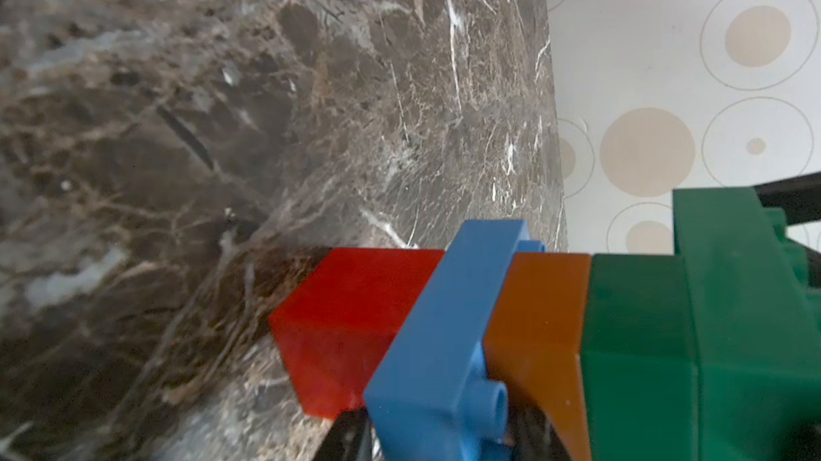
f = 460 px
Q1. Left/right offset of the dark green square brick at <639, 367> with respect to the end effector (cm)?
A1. 3.6 cm to the right

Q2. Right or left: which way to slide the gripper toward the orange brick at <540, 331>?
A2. right

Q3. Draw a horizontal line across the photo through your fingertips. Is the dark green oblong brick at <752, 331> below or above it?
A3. above

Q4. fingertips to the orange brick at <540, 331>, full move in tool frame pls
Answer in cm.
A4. 2.1 cm to the right / 2.0 cm up / 0.6 cm forward

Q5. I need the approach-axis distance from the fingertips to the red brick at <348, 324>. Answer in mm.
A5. ~20 mm

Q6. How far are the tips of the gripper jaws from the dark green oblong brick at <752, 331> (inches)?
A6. ~2.5 in

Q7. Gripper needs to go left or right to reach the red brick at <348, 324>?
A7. left

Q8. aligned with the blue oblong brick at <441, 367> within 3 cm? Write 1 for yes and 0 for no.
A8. 1

